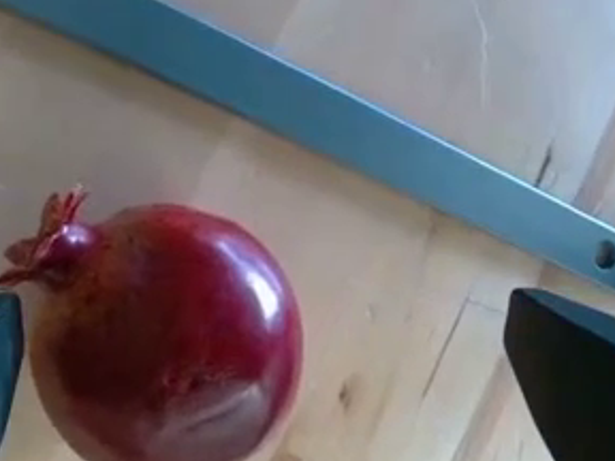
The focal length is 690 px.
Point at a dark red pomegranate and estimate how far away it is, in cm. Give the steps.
Position in the image: (165, 344)
Edge pixels: (33, 377), (283, 273)
Size in pixels = sqrt((283 - 33)**2 + (377 - 273)**2) = 271 px
Actual size ~ 4.4 cm
Depth = focal length * actual size / size in pixels = 690 * 4.4 / 271 = 11.2 cm
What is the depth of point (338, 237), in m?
0.155
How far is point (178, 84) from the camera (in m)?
0.142
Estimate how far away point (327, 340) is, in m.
0.155
